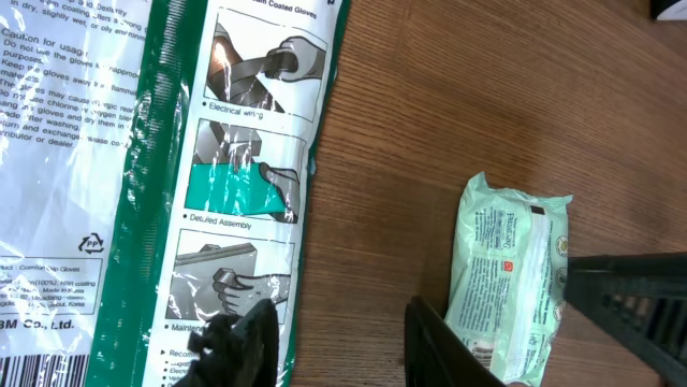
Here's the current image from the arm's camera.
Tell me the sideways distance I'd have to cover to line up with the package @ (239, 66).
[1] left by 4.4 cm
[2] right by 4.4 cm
1
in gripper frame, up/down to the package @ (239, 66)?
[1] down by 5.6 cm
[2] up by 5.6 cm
2
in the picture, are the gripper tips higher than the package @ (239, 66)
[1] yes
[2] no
2
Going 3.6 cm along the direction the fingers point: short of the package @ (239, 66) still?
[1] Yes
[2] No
1
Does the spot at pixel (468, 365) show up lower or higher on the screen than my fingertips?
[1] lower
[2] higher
1
